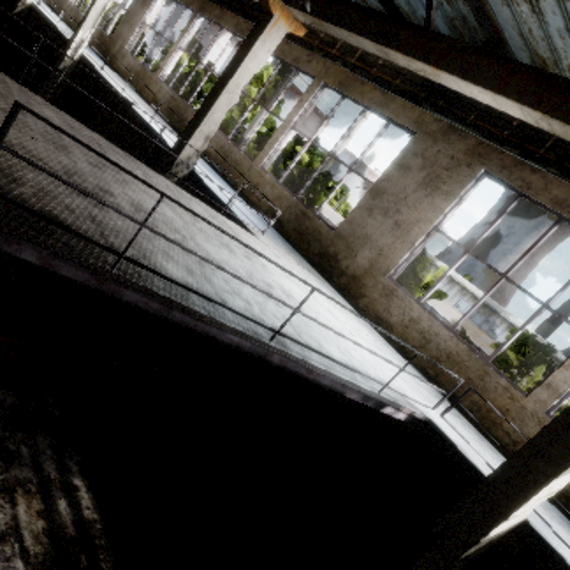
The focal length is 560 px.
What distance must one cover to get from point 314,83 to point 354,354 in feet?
33.3

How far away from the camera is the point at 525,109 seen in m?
8.31

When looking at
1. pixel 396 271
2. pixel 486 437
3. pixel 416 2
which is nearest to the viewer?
pixel 486 437

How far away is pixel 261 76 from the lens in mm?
47049

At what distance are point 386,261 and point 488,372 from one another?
129 inches

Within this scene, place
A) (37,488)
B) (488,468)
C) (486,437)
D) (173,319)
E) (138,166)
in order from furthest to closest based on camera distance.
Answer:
(486,437) → (138,166) → (488,468) → (37,488) → (173,319)

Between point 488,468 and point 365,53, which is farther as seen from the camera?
point 365,53

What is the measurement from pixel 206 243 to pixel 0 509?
14.1ft

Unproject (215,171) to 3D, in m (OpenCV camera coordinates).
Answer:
(-2.16, -3.29, 17.36)

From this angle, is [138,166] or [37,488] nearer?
[37,488]

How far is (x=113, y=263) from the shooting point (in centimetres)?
418

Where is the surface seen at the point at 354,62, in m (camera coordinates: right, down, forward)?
(1.58, -5.32, 15.15)

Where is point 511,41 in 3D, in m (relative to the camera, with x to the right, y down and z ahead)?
(4.00, -4.31, 11.70)

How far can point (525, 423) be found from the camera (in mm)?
9517

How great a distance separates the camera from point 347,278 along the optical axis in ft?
42.1

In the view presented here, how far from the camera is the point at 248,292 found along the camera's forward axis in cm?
657

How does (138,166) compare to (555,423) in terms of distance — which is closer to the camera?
(555,423)

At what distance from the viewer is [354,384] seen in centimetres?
643

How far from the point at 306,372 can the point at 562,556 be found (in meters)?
3.51

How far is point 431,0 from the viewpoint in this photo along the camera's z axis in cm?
1069

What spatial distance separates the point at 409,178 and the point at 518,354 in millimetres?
16219

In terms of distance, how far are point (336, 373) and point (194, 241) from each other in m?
2.32

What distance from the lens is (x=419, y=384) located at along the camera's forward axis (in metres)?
9.78
